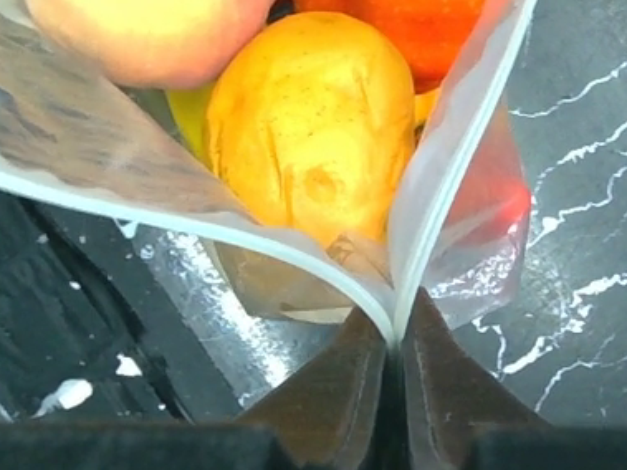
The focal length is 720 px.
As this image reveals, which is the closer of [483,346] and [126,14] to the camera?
[126,14]

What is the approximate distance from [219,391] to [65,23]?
0.722 feet

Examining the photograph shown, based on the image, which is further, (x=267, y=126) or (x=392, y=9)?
(x=392, y=9)

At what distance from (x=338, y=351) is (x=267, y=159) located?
93mm

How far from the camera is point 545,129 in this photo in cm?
34.5

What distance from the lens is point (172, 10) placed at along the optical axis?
0.19 meters

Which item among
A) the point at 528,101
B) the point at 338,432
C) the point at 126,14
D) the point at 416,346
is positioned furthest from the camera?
the point at 528,101

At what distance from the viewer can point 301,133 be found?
0.19 metres

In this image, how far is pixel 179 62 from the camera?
0.639 feet

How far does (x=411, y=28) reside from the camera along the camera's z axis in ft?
0.71

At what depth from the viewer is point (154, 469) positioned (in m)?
0.04

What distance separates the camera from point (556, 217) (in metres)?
0.35

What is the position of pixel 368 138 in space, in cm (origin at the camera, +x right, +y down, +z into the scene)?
(1.5, -2.6, 19.2)

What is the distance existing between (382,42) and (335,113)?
2.9cm

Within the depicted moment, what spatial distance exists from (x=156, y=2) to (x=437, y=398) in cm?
13.5

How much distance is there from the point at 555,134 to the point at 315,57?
0.19m

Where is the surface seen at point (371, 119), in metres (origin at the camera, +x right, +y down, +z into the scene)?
(0.016, -0.031, 0.193)

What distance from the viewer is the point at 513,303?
0.35 metres

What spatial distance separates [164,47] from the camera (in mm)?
190

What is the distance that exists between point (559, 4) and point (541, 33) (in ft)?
0.06

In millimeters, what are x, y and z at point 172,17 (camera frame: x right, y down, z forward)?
(-35, -56, 186)

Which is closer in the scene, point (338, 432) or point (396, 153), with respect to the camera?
point (338, 432)

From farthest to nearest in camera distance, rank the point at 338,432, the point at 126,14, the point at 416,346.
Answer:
the point at 126,14
the point at 416,346
the point at 338,432
